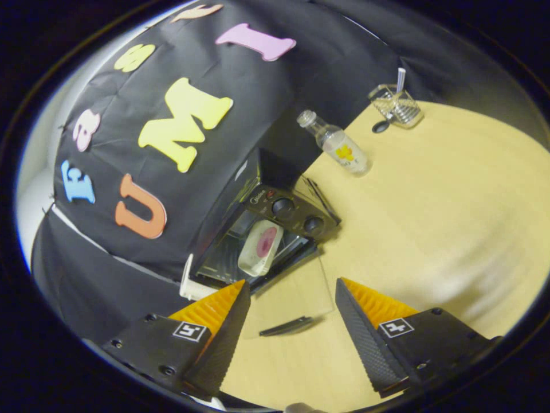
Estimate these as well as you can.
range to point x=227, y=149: 62.8 cm
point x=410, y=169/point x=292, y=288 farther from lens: point x=292, y=288
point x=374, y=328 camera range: 6.1 cm
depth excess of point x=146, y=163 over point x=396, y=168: 32.8 cm
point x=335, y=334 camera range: 21.7 cm
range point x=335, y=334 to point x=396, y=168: 36.1 cm
